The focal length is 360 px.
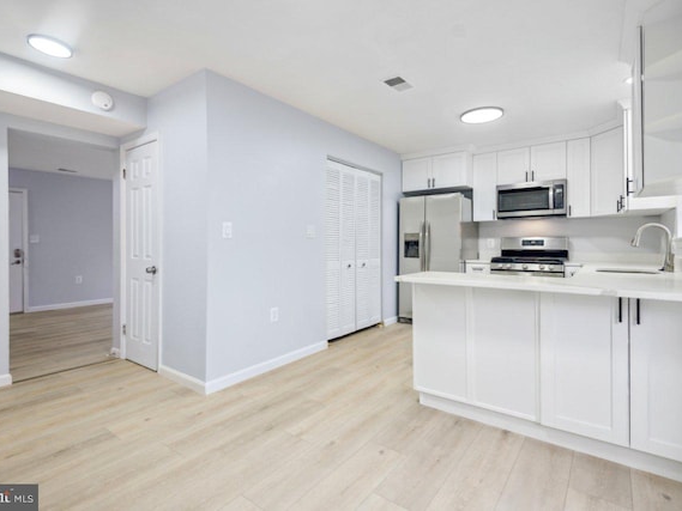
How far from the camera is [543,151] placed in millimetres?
4309

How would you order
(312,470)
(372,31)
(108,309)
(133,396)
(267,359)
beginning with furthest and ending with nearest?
(108,309) → (267,359) → (133,396) → (372,31) → (312,470)

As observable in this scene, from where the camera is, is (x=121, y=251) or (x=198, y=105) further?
(x=121, y=251)

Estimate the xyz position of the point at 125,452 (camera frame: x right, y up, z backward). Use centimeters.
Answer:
(-115, -106, -190)

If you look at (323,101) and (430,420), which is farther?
(323,101)

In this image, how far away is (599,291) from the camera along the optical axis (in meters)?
1.67

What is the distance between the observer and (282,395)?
263 centimetres

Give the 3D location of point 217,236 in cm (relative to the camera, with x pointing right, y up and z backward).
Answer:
(-94, 15, -270)

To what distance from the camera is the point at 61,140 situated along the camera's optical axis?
311 centimetres

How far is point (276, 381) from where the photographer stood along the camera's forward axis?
2894 mm

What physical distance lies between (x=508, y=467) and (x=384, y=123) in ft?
10.5

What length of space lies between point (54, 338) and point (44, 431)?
8.81 feet

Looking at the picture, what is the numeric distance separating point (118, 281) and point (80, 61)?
74.5 inches

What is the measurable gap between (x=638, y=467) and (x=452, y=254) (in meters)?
2.96

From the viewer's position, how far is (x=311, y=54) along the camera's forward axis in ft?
7.99

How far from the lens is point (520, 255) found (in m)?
4.67

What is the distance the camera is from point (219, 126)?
2.71 meters

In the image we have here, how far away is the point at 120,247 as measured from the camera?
3400 mm

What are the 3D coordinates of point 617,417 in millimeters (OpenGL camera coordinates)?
(1371, -801, -1776)

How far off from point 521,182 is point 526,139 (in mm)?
519

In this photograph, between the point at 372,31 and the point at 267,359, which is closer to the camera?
the point at 372,31

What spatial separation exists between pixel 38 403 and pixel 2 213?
1492mm

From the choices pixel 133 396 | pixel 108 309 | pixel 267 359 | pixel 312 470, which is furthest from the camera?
pixel 108 309
